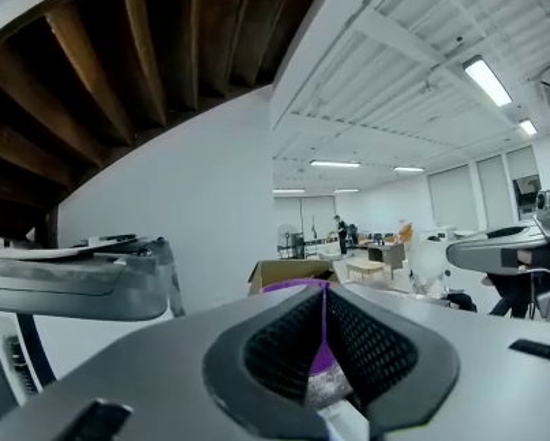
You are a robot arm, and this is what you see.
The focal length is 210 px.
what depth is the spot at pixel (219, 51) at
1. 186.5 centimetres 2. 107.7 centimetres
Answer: 2
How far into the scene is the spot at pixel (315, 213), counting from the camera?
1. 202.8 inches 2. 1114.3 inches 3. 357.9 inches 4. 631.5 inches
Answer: 1
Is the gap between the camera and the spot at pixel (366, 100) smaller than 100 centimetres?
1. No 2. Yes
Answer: 1
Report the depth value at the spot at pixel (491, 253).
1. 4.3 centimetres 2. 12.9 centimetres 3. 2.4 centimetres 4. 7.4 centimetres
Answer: 2
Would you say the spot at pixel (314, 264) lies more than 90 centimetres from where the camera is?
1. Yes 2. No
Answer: 1
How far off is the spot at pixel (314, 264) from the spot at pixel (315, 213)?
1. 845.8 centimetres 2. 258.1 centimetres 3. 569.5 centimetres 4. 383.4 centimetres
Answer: 4
